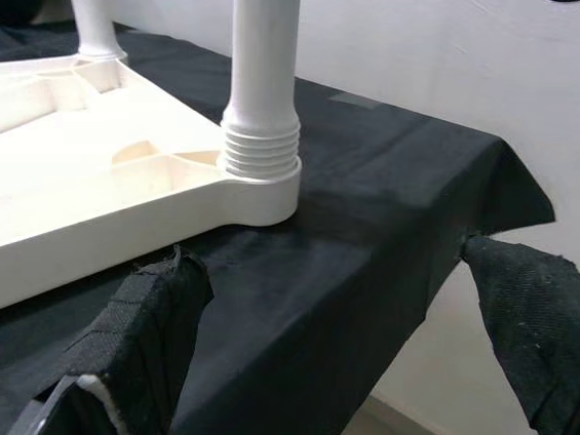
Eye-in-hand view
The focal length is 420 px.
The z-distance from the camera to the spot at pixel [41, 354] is 191 millimetres.
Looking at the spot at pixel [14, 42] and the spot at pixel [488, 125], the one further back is the spot at pixel [14, 42].
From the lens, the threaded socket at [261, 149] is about 246 millimetres away.
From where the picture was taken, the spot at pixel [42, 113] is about 394 millimetres away.
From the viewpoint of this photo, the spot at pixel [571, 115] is 430 millimetres away.
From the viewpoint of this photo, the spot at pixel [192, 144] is 331 millimetres away.
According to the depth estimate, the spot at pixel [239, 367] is 184 millimetres from the camera.
